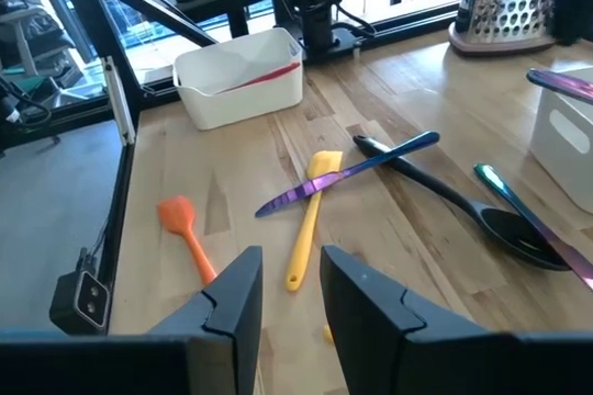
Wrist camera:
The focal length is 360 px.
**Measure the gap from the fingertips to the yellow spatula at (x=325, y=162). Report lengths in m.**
Around 0.349 metres to the yellow spatula at (x=325, y=162).

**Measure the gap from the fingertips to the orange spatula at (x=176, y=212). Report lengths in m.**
Around 0.342 metres to the orange spatula at (x=176, y=212).

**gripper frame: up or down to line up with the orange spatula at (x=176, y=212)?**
To aim directly at the orange spatula at (x=176, y=212), the end effector must shift, in its own frame, down.

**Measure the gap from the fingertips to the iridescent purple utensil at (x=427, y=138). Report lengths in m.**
Around 0.357 metres to the iridescent purple utensil at (x=427, y=138).

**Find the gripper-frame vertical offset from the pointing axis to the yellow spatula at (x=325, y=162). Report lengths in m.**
For the arm to point straight at the yellow spatula at (x=325, y=162), its up/down shift in the gripper's own frame is 0.060 metres down.

